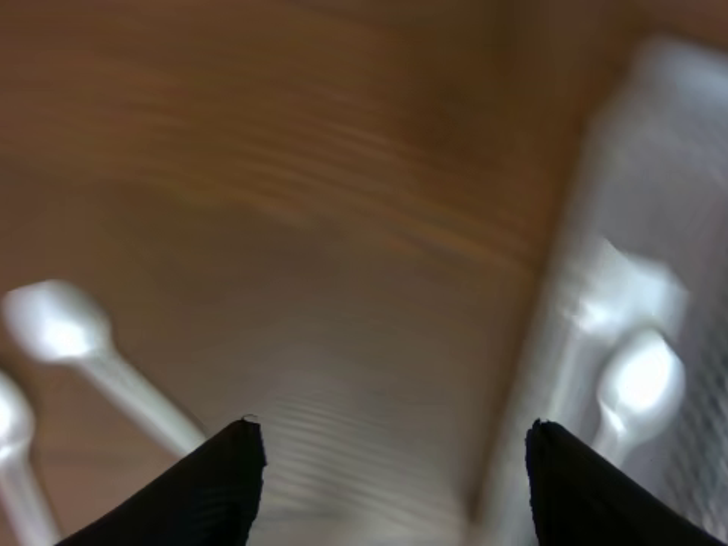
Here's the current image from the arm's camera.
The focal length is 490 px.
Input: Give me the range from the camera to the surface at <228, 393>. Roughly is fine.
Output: About 13 inches
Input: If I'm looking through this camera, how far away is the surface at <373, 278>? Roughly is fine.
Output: About 13 inches
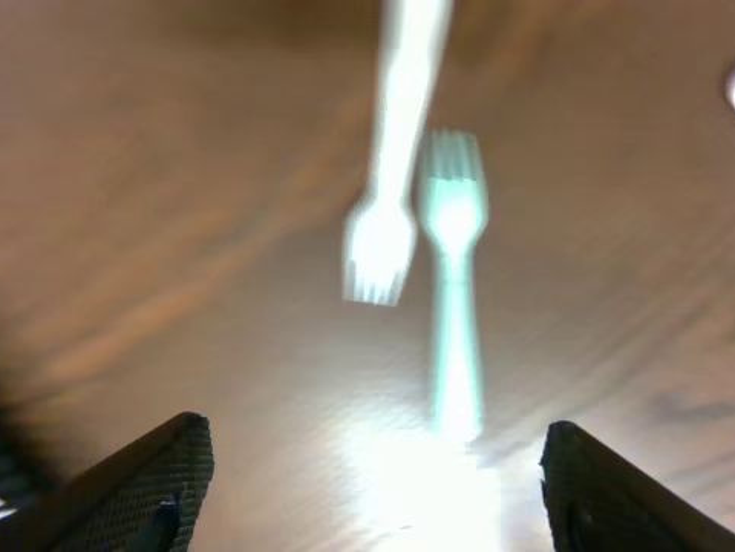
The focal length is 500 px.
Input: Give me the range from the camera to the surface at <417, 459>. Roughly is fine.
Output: About 11 inches
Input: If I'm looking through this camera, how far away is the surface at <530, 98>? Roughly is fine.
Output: About 9 inches
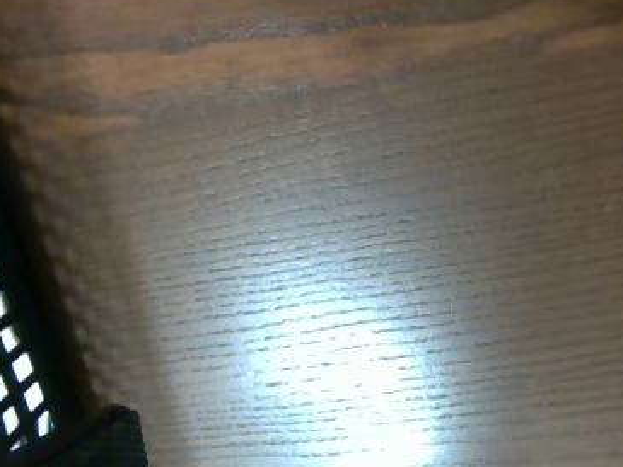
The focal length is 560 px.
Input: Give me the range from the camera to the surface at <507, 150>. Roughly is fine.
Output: About 7 inches
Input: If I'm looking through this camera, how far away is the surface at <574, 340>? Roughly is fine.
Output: About 8 inches
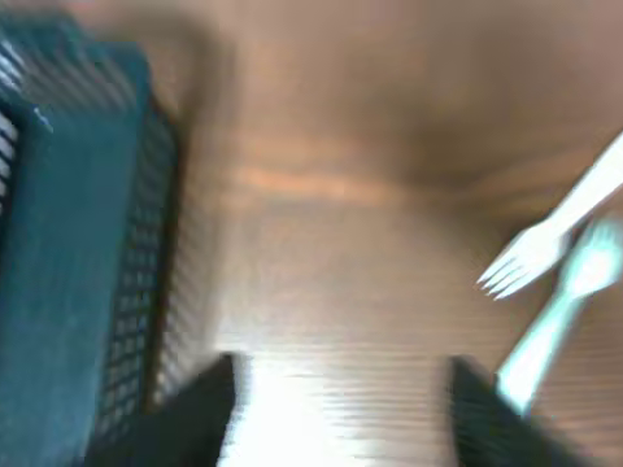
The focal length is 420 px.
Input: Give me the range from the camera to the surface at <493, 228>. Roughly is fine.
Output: About 11 inches
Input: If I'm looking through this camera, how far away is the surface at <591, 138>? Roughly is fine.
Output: About 11 inches
